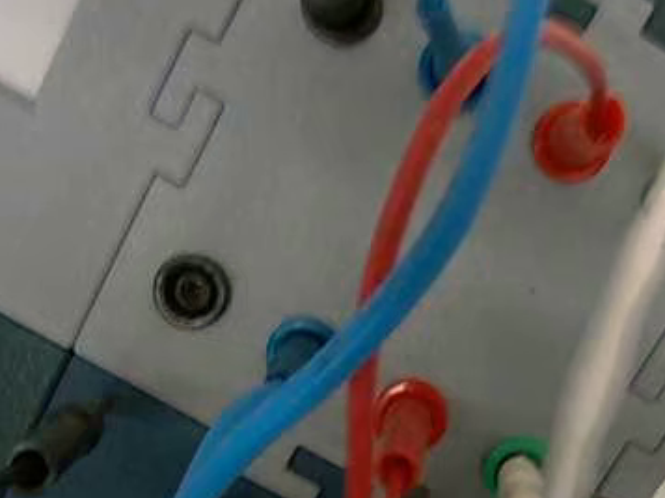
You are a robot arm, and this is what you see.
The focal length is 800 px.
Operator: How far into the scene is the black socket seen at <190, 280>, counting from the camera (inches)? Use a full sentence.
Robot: The black socket seen at <190, 280> is at a depth of 5.6 in.
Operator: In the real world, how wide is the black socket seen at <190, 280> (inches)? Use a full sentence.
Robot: A gripper closing on the black socket seen at <190, 280> needs an opening of about 0.6 in.
